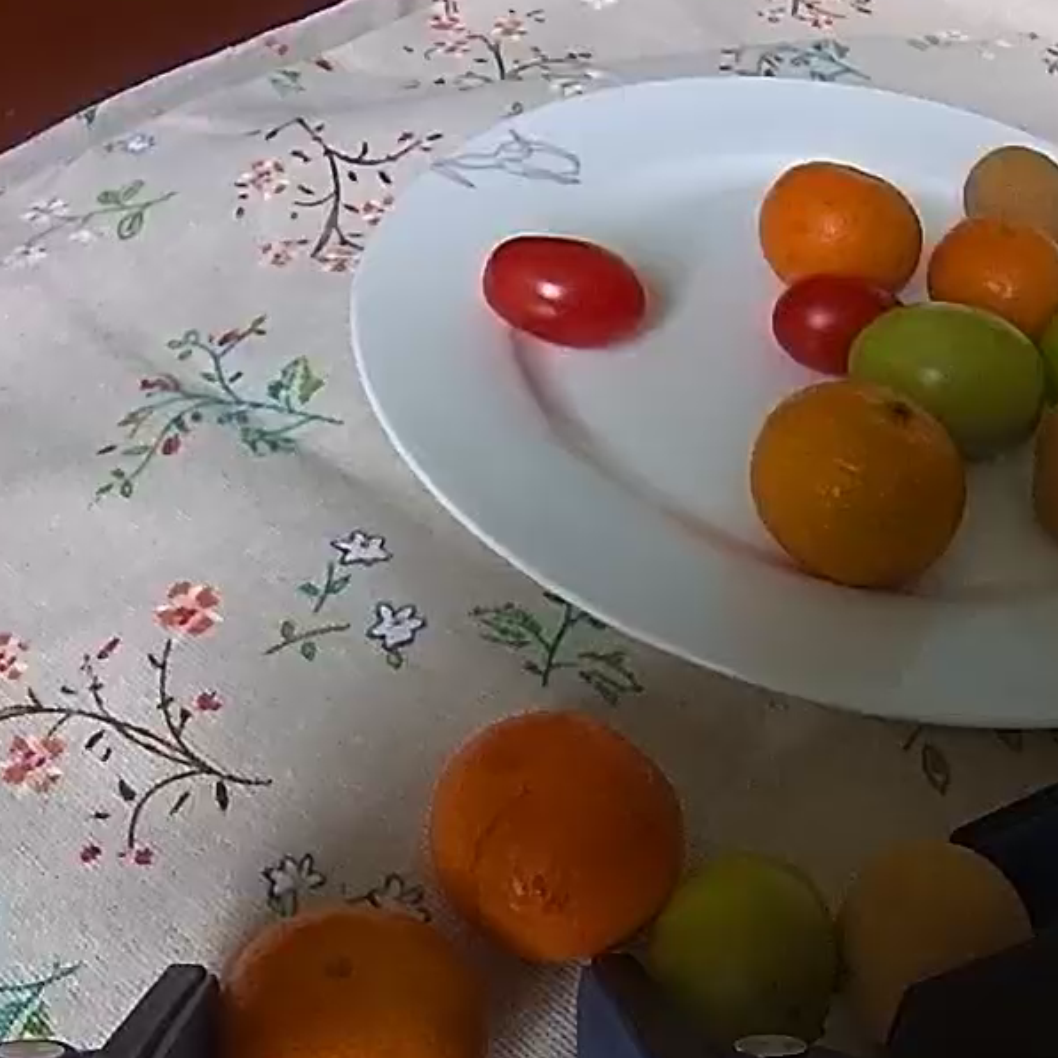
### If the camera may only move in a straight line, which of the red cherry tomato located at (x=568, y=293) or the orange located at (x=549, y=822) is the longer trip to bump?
The red cherry tomato.

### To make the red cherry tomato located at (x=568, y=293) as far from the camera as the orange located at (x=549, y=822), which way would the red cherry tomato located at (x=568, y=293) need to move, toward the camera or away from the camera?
Toward the camera.

